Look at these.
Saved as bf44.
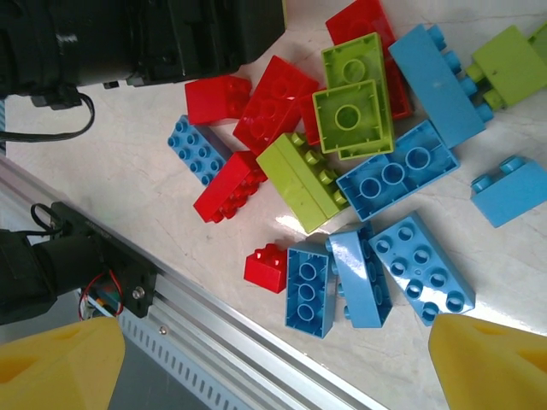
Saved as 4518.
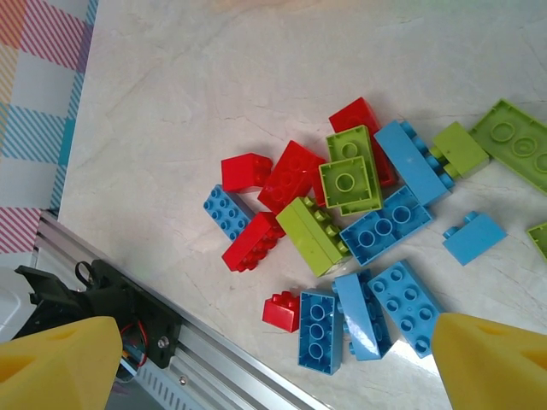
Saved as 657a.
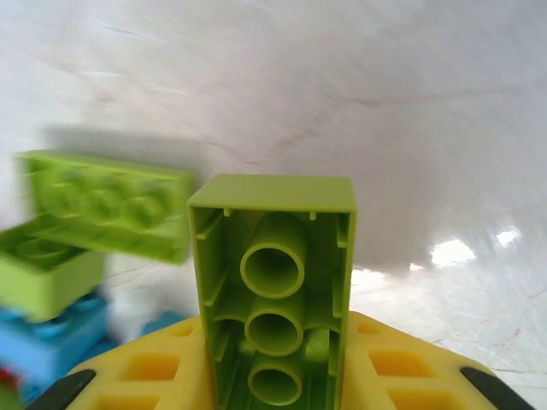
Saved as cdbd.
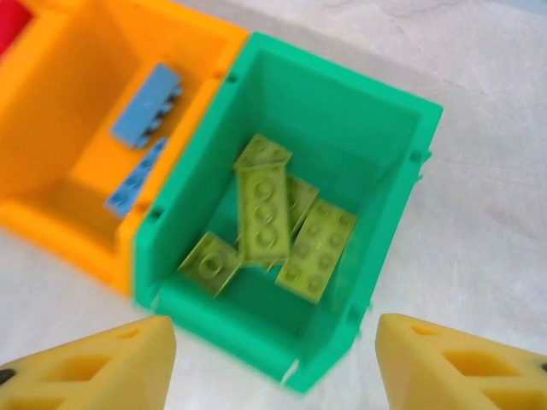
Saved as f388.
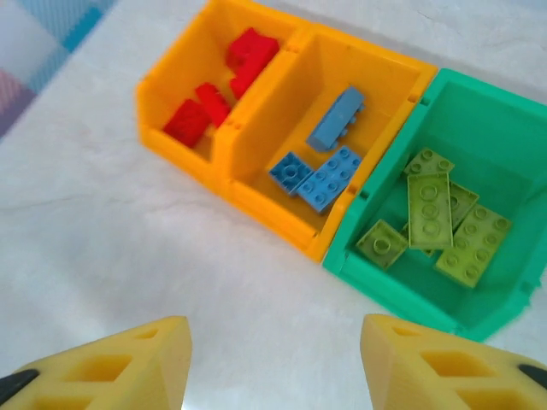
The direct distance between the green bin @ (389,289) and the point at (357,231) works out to 51 mm.
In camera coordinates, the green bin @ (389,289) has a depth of 252 mm.
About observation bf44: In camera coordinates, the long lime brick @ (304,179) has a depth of 218 mm.
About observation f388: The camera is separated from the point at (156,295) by 344 mm.
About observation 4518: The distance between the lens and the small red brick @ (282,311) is 288 mm.
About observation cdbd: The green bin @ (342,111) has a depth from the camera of 214 mm.
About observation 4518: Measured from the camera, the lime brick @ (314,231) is 274 mm away.
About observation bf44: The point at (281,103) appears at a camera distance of 230 mm.
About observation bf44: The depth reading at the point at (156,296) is 373 mm.
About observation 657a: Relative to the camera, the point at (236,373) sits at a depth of 90 mm.
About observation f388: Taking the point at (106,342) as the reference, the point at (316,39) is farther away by 232 mm.
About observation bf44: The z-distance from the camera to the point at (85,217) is 418 mm.
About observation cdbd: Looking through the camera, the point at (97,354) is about 70 mm away.
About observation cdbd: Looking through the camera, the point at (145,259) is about 181 mm away.
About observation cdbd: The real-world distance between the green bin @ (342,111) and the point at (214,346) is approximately 167 mm.
